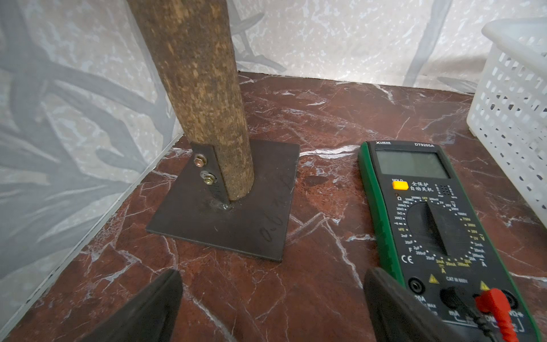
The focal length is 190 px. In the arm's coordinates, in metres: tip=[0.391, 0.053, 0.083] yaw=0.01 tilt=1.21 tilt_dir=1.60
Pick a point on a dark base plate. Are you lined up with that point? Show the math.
Dark base plate: at (244, 227)
Spot straight below the gripper: (277, 308)
Offset right in the image ≈ -0.031 m
Offset up in the image ≈ 0.063 m
Image right, in the arm's axes = (cos(yaw), sin(yaw)) = (cos(0.01), sin(0.01)) = (1.000, 0.010)
Image up, in the arm's axes = (-sin(yaw), cos(yaw)) = (-0.010, 1.000)
Move = offset right · image right + offset up · image up = -0.031 · (1.000, 0.010) + 0.063 · (-0.010, 1.000) = (-0.032, 0.063) m
Target = tip + move = (0.391, 0.053) + (-0.032, 0.063) = (0.359, 0.116) m
Length of the move = √((-0.032)² + 0.063²) = 0.071 m
Lined up (within 0.02 m)? 0.071 ≥ 0.02, so no
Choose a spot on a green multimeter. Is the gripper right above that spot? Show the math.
Green multimeter: at (436, 248)
Spot straight below the gripper: (277, 308)
Offset right in the image ≈ 0.124 m
Offset up in the image ≈ 0.031 m
Image right, in the arm's axes = (cos(yaw), sin(yaw)) = (cos(0.01), sin(0.01)) = (1.000, 0.010)
Image up, in the arm's axes = (-sin(yaw), cos(yaw)) = (-0.010, 1.000)
Move = offset right · image right + offset up · image up = 0.124 · (1.000, 0.010) + 0.031 · (-0.010, 1.000) = (0.124, 0.032) m
Target = tip + move = (0.391, 0.053) + (0.124, 0.032) = (0.515, 0.085) m
Length of the move = √(0.124² + 0.032²) = 0.128 m
Lined up (within 0.02 m)? 0.128 ≥ 0.02, so no
